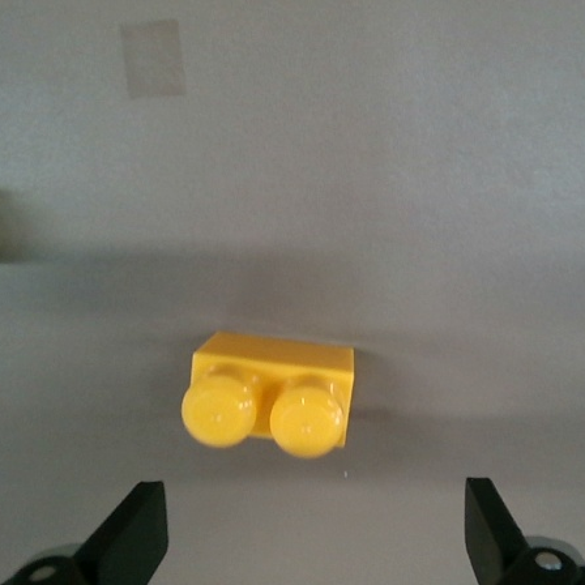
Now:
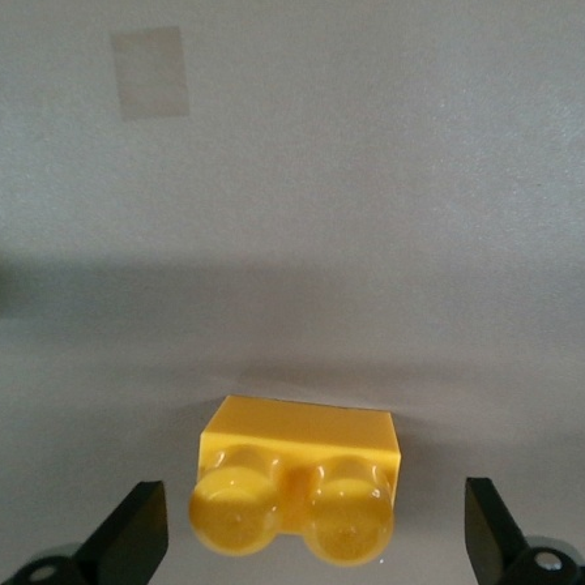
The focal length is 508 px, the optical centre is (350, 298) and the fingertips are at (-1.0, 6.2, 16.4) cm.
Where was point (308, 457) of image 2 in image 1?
[279, 374]
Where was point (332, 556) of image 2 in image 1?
[293, 447]
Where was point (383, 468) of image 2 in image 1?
[339, 383]
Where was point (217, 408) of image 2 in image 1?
[208, 338]
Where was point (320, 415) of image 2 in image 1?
[293, 347]
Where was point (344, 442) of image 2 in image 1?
[309, 363]
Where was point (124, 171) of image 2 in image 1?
[131, 141]
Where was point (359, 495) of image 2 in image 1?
[317, 401]
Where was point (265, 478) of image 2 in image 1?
[243, 386]
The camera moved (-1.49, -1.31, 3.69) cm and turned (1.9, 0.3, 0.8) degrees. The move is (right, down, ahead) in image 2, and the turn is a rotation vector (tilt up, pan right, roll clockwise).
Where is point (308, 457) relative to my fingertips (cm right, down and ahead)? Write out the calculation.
In image 1: (279, 374)
Lens distortion: small
With the camera's turn undone = (279, 374) rotated by (-1.9, -0.3, -0.8) degrees = (277, 392)
Disparity in y = 392 - 457 = -65 px
Pixels from centre = 392 - 298 = 94 px
Depth = (focal length * move down - pixels from centre * move ahead) / disparity = (508 * (-1.31) - 94 * 3.69) / (-65) = (-665.48 - 346.86) / (-65) = -1012.34 / (-65) = 15.6 cm
Right of the camera = (x - centre x) * depth / focal length = (308 - 350) * 15.6 / 508 = -1.3 cm
Down from the camera = (y - centre y) * depth / focal length = (457 - 298) * 15.6 / 508 = 4.9 cm
Offset = (right, down, depth) - fingertips = (-1.3, 4.9, 15.6) - (-1.0, 6.2, 16.4) = (-0.3, -1.3, -0.8) cm
Between the fingers? maybe
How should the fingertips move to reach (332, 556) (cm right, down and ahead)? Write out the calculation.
In image 1: (293, 447)
Lens distortion: small
With the camera's turn undone = (293, 447) rotated by (-1.9, -0.3, -0.8) degrees = (292, 466)
Disparity in y = 466 - 556 = -90 px
Pixels from centre = 466 - 298 = 168 px
Depth = (focal length * move down - pixels from centre * move ahead) / disparity = (508 * (-1.31) - 168 * 3.69) / (-90) = (-665.48 - 619.92) / (-90) = -1285.4 / (-90) = 14.3 cm
Right of the camera = (x - centre x) * depth / focal length = (332 - 350) * 14.3 / 508 = -0.5 cm
Down from the camera = (y - centre y) * depth / focal length = (556 - 298) * 14.3 / 508 = 7.3 cm
Offset = (right, down, depth) - fingertips = (-0.5, 7.3, 14.3) - (-1.0, 6.2, 16.4) = (0.5, 1.1, -2.1) cm
Between the fingers? yes
